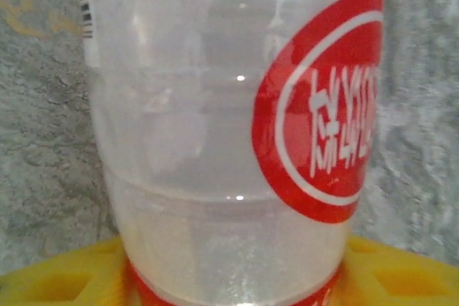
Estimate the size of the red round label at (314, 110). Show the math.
True size ~ 3.5 cm
Endpoints: (302, 214), (327, 7)
Apparent size = sqrt((327 - 302)**2 + (214 - 7)**2) = 209 px
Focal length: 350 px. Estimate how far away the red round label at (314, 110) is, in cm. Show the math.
Depth = focal length * true size / apparent size = 350 * 3.5 / 209 = 5.9 cm
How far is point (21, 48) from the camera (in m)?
0.093
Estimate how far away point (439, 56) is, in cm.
14.1
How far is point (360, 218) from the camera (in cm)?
13.7
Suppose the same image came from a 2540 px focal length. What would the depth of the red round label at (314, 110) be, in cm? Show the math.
Depth = focal length * true size / apparent size = 2540 * 3.5 / 209 = 42.5 cm
